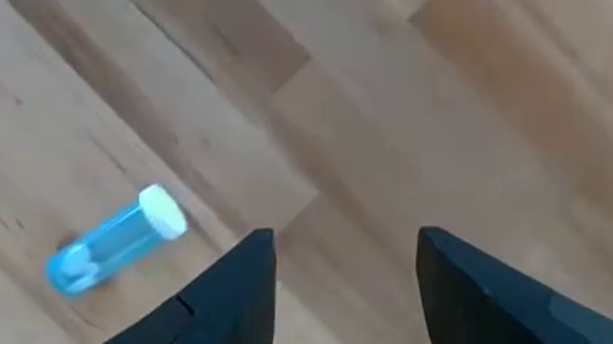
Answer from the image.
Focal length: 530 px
How far does point (447, 225) lie from the point of view of this shot, in metres?
=> 0.256 m.
How far is point (42, 16) from me, looking through this camera, in metres?
=> 0.255 m.
Does the gap between the lens and point (461, 76) exceed 0.38 m? Return a boolean.
=> False
Say whether point (455, 272) sits closer to the lens than point (81, 7) does. Return a boolean.
=> True
How far does the camera sit from point (413, 175), in metres?
=> 0.256 m.
